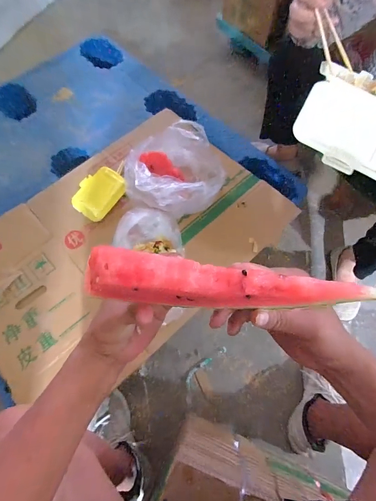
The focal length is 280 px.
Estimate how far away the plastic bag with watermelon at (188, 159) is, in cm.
82.2
